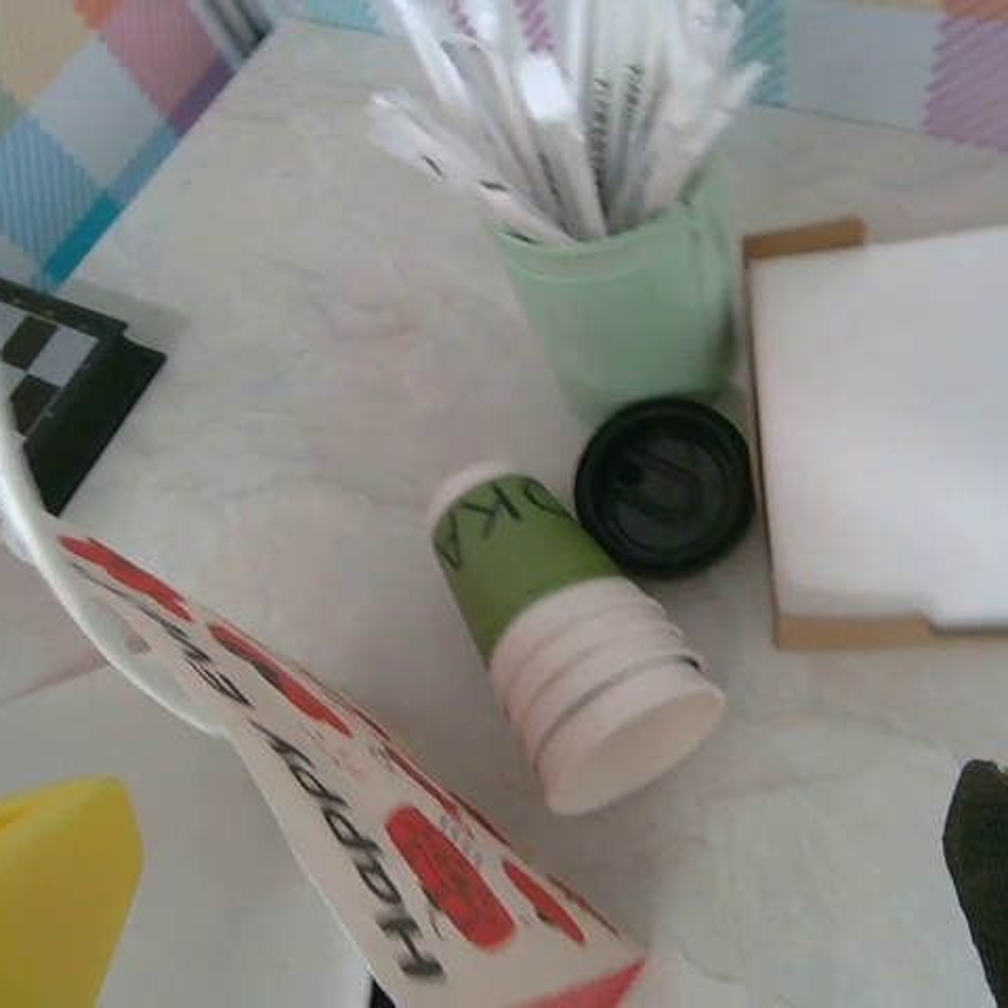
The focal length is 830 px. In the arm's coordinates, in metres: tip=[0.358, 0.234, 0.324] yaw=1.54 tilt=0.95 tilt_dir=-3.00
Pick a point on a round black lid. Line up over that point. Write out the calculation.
Round black lid: at (664, 484)
Spot straight below the gripper: (711, 895)
Gap right in the picture ≈ -0.004 m
Gap up in the picture ≈ 0.192 m
Picture right, in the arm's axes = (cos(yaw), sin(yaw)) = (cos(1.54), sin(1.54)) = (0.031, 1.000)
Picture up, in the arm's axes = (-sin(yaw), cos(yaw)) = (-1.000, 0.031)
Move = gap right * picture right + gap up * picture up = -0.004 * (0.031, 1.000) + 0.192 * (-1.000, 0.031) = (-0.192, 0.002) m
Target = tip + move = (0.358, 0.234) + (-0.192, 0.002) = (0.166, 0.236) m
Distance to move = sqrt((-0.192)^2 + 0.002^2) = 0.192 m
Lined up to begin with (within 0.02 m)? 0.192 >= 0.02, so no
